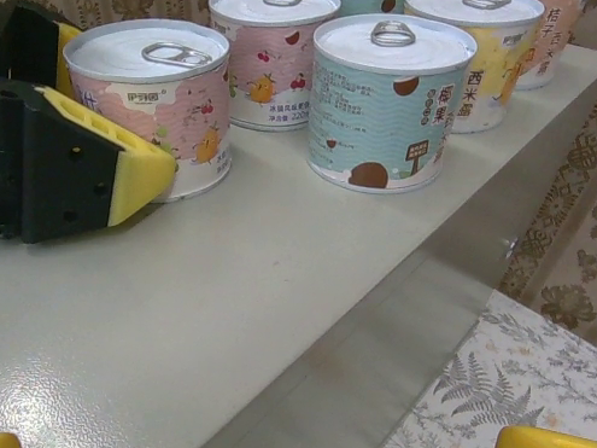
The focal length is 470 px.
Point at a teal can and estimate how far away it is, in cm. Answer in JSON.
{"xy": [388, 75], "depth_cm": 19.8}
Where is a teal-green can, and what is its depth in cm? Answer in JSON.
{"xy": [375, 3], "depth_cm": 28.9}
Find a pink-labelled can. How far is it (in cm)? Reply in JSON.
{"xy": [562, 23], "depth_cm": 29.9}
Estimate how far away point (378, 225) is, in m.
0.220
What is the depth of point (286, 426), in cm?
19.7
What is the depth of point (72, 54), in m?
0.211
